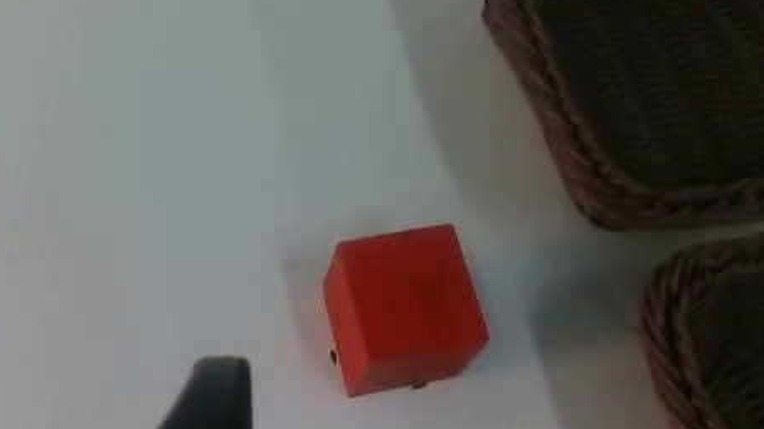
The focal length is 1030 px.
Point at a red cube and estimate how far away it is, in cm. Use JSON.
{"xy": [406, 308], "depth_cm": 39.1}
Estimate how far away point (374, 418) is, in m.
0.419
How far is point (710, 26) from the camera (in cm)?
51.6
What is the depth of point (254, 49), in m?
0.502
